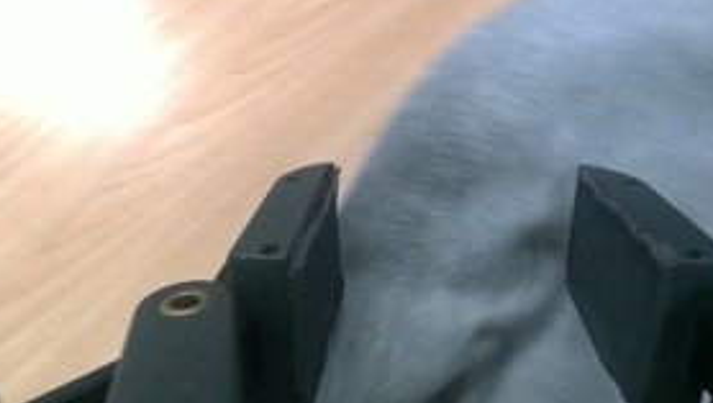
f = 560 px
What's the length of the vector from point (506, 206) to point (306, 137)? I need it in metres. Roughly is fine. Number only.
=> 0.08
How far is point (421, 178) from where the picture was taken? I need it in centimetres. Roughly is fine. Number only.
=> 16
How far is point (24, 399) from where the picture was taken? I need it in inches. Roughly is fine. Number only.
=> 7
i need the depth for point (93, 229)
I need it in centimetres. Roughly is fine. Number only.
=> 20
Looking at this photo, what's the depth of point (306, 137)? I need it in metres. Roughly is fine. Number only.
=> 0.21
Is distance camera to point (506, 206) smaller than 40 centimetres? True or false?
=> true
